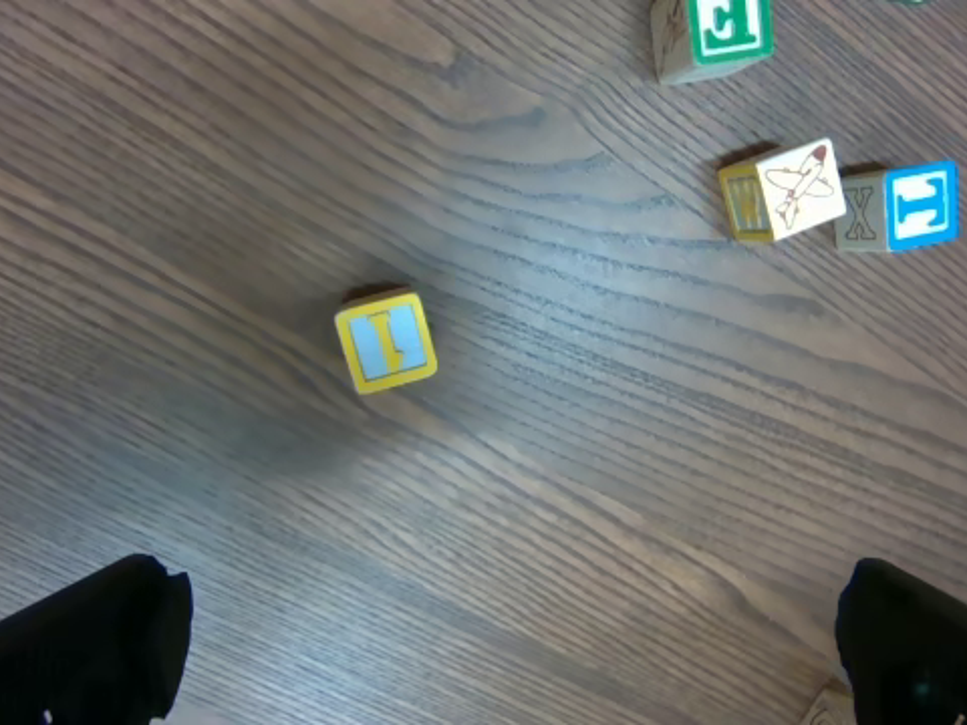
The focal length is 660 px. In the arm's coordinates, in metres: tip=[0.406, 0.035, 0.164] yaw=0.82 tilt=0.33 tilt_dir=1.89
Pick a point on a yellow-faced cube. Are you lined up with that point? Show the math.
Yellow-faced cube: at (381, 325)
Spot straight below the gripper: (419, 378)
Gap right in the image: about -0.014 m
Gap up in the image: about 0.024 m
Image right, in the arm's axes = (cos(yaw), sin(yaw)) = (cos(0.82), sin(0.82)) = (0.682, 0.731)
Image up, in the arm's axes = (-sin(yaw), cos(yaw)) = (-0.731, 0.682)
Move = gap right * image right + gap up * image up = -0.014 * (0.682, 0.731) + 0.024 * (-0.731, 0.682) = (-0.027, 0.006) m
New position = tip + move = (0.406, 0.035) + (-0.027, 0.006) = (0.379, 0.041) m
Length of the move = sqrt((-0.027)^2 + 0.006^2) = 0.028 m
Lined up (within 0.02 m)? 0.028 >= 0.02, so no
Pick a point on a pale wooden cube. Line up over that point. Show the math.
Pale wooden cube: at (714, 33)
Spot straight below the gripper: (419, 378)
Gap right in the image: about 0.099 m
Gap up in the image: about 0.124 m
Image right, in the arm's axes = (cos(yaw), sin(yaw)) = (cos(0.82), sin(0.82)) = (0.682, 0.731)
Image up, in the arm's axes = (-sin(yaw), cos(yaw)) = (-0.731, 0.682)
Move = gap right * image right + gap up * image up = 0.099 * (0.682, 0.731) + 0.124 * (-0.731, 0.682) = (-0.023, 0.157) m
New position = tip + move = (0.406, 0.035) + (-0.023, 0.157) = (0.383, 0.192) m
Length of the move = sqrt((-0.023)^2 + 0.157^2) = 0.159 m
Lined up before the move (within 0.02 m)? 0.159 >= 0.02, so no
